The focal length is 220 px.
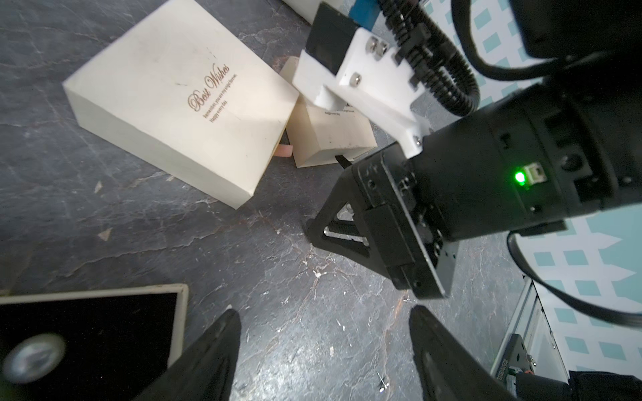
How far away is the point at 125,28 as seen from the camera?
147 mm

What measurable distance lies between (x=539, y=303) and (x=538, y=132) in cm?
65.9

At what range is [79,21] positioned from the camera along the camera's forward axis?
13.3 centimetres

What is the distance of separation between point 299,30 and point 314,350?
29.7cm

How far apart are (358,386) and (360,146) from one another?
189mm

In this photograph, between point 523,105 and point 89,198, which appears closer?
point 523,105

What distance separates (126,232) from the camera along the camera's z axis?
0.121 meters

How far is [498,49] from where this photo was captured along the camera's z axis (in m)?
0.522

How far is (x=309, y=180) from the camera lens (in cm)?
20.7

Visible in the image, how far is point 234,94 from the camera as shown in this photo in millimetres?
143

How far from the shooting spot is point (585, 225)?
45.8 cm

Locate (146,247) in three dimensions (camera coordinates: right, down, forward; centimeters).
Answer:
(-9.9, 2.8, 12.5)

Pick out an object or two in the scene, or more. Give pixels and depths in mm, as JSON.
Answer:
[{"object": "tiny pin-like earring", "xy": [384, 383], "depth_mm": 198}, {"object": "black-lined drawer", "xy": [181, 329], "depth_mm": 108}]

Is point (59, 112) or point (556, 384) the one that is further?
point (556, 384)

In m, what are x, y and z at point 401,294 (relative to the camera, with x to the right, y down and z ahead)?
(0.083, 0.101, 0.242)

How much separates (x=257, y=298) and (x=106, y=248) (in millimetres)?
87

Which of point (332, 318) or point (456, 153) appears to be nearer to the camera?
point (456, 153)

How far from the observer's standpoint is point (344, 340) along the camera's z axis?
0.607 feet
